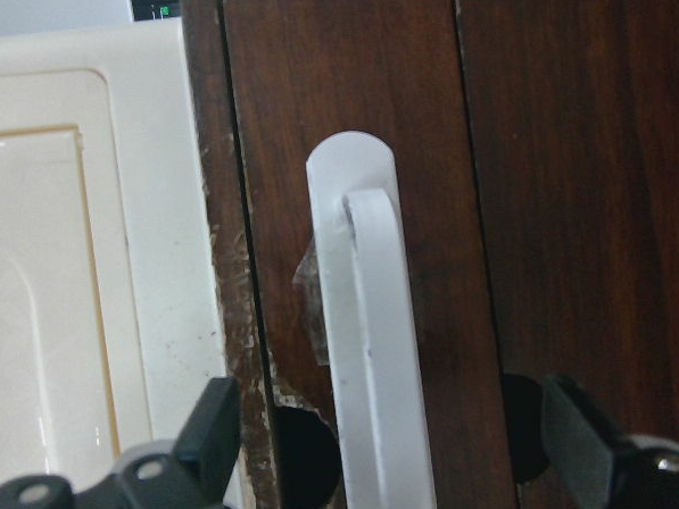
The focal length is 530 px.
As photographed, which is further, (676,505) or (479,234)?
(479,234)

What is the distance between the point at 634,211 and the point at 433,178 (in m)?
0.074

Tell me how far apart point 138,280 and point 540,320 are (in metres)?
0.139

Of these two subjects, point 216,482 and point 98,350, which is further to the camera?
point 98,350

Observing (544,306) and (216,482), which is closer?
(216,482)

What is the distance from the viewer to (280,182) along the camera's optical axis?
7.02 inches

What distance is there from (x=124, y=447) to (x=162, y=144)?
103 mm

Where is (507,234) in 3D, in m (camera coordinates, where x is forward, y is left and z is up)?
(0.184, -0.059, 0.007)

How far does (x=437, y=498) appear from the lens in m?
0.182

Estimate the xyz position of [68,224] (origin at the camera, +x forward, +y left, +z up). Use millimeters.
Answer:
(181, 91, 10)

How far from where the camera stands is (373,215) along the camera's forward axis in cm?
14.7

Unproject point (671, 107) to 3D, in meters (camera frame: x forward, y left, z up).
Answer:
(0.189, -0.120, 0.053)

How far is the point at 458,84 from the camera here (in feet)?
0.601

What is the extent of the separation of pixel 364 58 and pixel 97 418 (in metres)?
0.152

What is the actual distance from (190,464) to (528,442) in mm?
74

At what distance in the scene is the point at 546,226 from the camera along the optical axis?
0.186m

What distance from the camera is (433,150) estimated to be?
182mm

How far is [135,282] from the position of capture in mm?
182

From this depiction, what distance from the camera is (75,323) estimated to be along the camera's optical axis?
181 millimetres

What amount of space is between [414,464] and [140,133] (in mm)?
137

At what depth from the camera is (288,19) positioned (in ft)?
0.587
